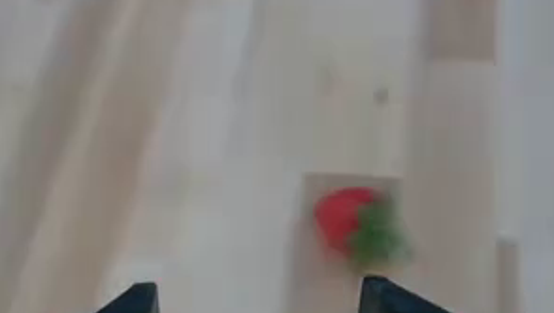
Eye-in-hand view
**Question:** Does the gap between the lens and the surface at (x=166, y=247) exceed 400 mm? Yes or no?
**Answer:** no

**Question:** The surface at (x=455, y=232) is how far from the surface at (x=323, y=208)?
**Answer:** 62 mm

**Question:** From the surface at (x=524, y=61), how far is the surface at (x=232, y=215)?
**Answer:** 170 mm

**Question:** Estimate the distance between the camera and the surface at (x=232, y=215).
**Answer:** 307 mm

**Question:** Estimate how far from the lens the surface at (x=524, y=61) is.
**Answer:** 336 mm

